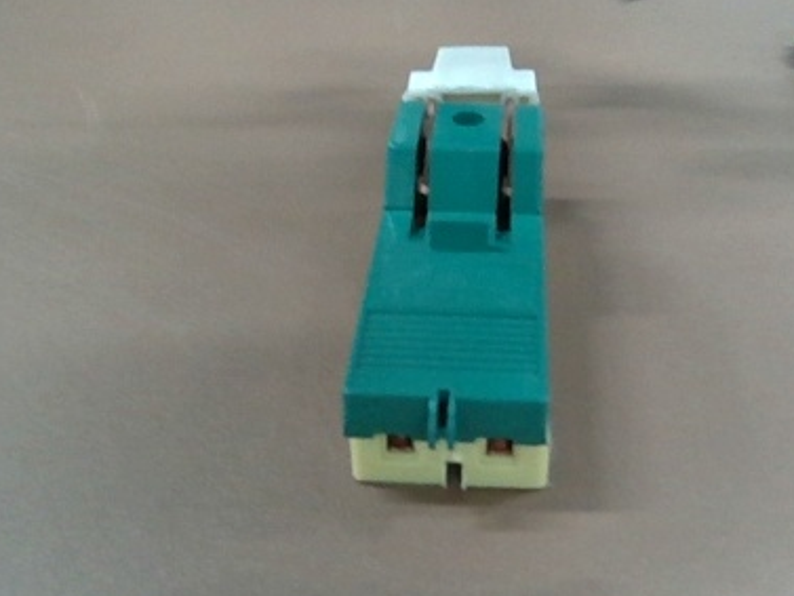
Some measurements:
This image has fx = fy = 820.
A gripper closing on the switch needs an opening of about 0.042 metres.
The switch is at a depth of 0.179 metres.
